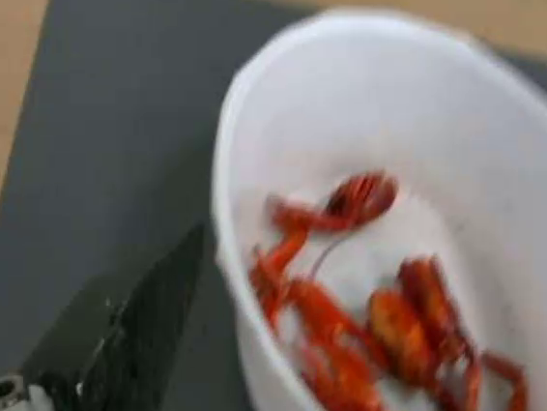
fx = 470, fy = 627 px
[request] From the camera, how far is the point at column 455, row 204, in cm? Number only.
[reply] 32
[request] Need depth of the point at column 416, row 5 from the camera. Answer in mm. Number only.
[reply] 550
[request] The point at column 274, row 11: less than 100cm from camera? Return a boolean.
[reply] True
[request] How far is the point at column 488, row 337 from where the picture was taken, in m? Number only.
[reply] 0.29
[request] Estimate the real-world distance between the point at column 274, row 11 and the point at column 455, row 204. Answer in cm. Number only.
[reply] 25
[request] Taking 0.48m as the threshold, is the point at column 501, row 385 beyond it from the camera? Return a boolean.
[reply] False
